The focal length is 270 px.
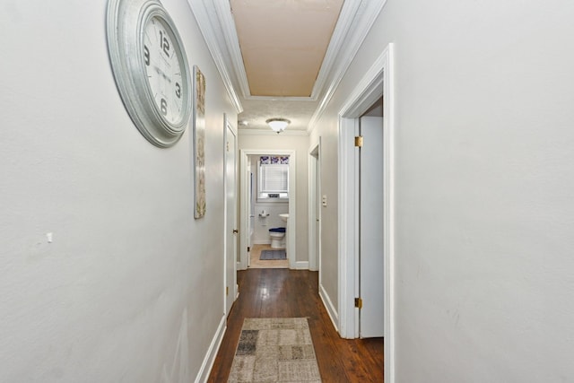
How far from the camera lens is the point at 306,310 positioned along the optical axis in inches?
118

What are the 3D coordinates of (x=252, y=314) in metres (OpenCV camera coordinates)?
(-0.38, 1.34, 2.91)

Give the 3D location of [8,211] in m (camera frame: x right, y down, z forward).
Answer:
(-0.50, 0.04, 0.48)

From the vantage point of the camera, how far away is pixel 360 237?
2.34 meters

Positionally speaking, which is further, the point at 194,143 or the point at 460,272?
the point at 194,143

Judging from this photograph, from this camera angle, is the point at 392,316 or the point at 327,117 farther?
the point at 327,117

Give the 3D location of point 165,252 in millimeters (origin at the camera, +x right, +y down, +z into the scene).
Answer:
(-545, 274, 1194)

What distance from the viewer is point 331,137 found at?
113 inches

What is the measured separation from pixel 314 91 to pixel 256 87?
2.17 ft

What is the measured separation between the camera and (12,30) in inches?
19.3

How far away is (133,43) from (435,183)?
1.15m

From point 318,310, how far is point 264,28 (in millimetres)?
2788

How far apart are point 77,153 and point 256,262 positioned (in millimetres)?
4664

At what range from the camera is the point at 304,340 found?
238cm

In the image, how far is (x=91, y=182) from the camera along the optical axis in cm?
70

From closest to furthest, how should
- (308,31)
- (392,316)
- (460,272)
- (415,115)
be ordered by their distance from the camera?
(460,272) → (415,115) → (392,316) → (308,31)

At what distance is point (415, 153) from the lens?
3.77 feet

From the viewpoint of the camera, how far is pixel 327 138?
3062 mm

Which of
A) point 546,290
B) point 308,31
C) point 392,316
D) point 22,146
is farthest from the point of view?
point 308,31

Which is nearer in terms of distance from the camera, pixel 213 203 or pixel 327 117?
pixel 213 203

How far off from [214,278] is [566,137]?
2.14m

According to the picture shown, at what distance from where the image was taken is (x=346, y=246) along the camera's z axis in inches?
92.3

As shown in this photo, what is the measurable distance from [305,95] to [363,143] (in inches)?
49.5
